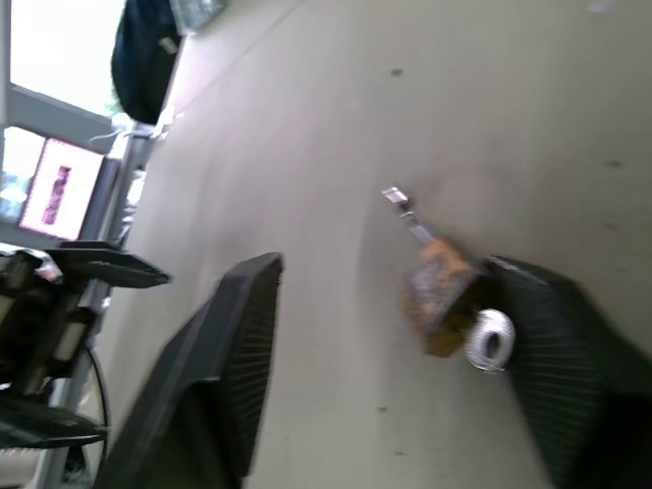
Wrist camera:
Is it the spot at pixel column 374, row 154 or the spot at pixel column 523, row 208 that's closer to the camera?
the spot at pixel column 523, row 208
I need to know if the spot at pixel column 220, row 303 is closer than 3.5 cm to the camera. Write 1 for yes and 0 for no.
0
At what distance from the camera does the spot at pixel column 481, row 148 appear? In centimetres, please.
about 11 cm
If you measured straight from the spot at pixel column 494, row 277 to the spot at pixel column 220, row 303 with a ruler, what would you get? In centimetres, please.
about 6 cm
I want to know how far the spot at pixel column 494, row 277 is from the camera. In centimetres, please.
about 9 cm
